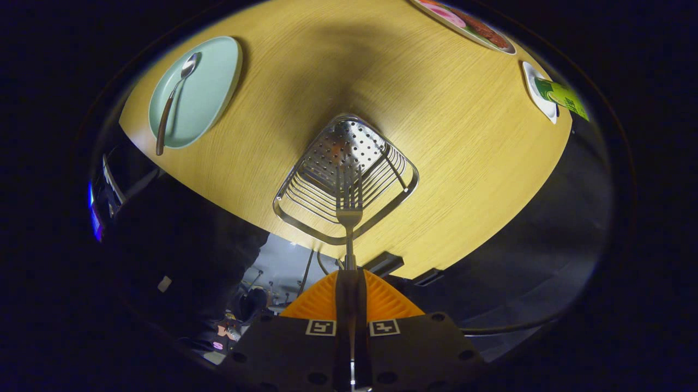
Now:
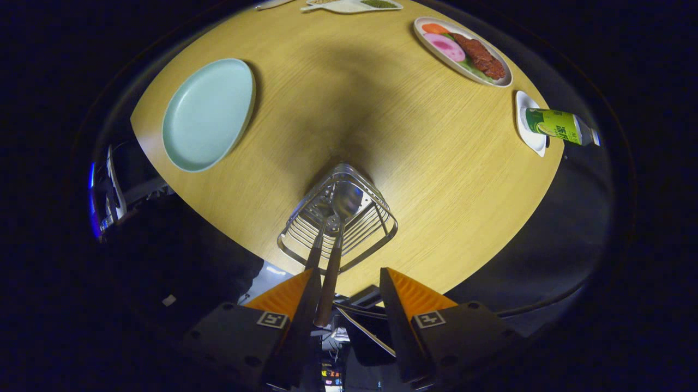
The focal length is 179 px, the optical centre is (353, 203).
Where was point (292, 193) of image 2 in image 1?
[290, 152]
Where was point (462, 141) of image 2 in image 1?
[475, 94]
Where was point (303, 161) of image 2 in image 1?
[299, 116]
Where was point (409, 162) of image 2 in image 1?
[420, 112]
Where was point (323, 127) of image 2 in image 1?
[319, 79]
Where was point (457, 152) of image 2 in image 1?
[471, 105]
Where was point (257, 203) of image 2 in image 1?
[253, 169]
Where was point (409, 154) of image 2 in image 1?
[420, 104]
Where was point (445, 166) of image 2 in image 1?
[460, 119]
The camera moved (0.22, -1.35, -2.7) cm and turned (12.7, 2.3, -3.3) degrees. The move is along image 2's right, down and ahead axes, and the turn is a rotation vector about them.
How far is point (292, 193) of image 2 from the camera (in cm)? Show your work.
Same point in image 1: (290, 152)
Lens distortion: too large to triangulate
Estimated depth: about 23.1 cm
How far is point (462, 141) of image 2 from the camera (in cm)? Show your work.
Same point in image 1: (475, 94)
Lens distortion: too large to triangulate
Estimated depth: about 21.2 cm
